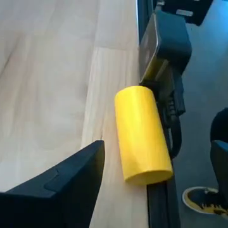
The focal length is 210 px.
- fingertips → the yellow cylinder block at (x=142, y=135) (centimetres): 1.6
